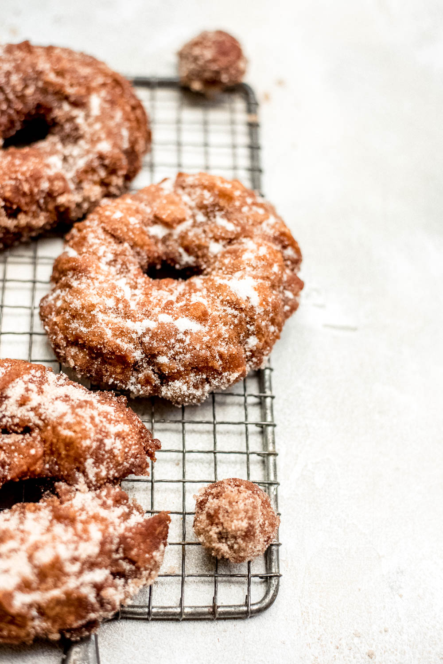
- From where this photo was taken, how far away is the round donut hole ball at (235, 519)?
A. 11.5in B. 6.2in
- A
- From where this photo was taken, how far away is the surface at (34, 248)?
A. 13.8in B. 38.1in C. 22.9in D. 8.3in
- A
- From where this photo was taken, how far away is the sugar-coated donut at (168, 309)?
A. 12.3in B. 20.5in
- A
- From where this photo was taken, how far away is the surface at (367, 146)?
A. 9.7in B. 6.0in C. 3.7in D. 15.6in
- D
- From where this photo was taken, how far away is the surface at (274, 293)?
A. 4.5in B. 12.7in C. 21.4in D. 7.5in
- B
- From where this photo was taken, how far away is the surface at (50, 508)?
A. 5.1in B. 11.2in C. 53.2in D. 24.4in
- B
